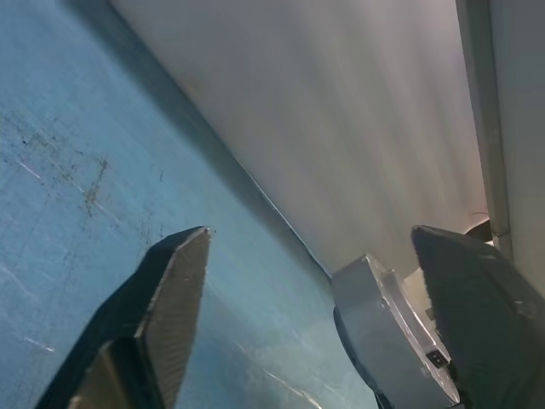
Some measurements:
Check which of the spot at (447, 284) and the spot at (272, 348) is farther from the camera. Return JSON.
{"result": "spot at (272, 348)"}
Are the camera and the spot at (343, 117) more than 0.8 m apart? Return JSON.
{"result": false}
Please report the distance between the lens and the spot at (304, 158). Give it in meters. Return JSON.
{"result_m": 0.644}
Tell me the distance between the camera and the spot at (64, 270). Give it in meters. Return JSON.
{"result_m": 0.146}
